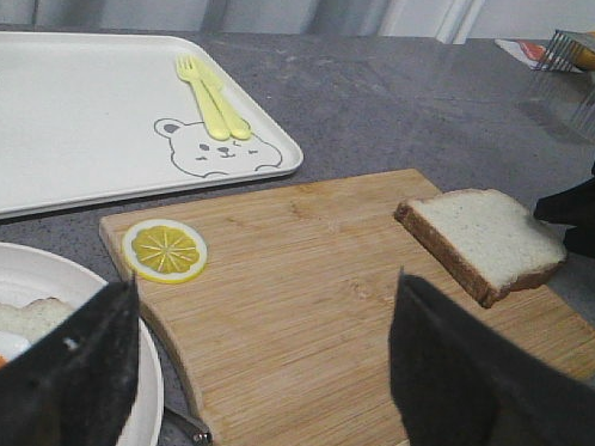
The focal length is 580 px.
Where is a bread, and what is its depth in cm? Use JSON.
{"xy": [485, 238], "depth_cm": 49.4}
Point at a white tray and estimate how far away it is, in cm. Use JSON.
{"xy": [48, 121], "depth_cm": 50.6}
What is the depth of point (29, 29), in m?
0.622
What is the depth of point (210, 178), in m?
0.487
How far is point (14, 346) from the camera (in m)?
0.305
